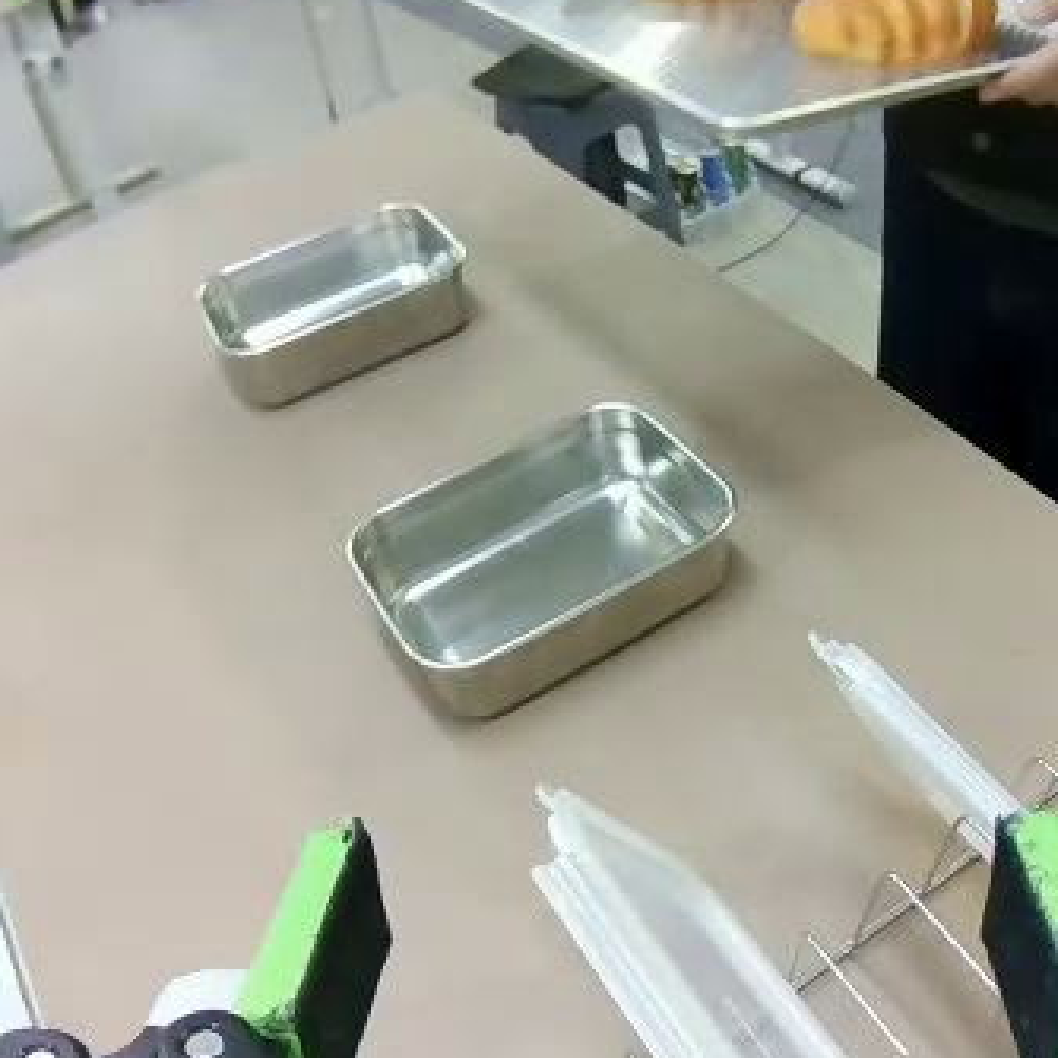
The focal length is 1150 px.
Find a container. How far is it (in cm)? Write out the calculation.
Position in the image: (559, 549)
Opposite edges: (394, 637), (705, 466)
Apparent size = √((705 - 394)² + (637 - 466)²) = 355 px
Real size ≈ 19.2 cm
Depth = focal length × real size / apparent size = 1150 × 19.2 / 355 = 62.2 cm
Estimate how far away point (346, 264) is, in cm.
87.0
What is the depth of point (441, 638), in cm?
61.0
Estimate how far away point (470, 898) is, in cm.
49.4
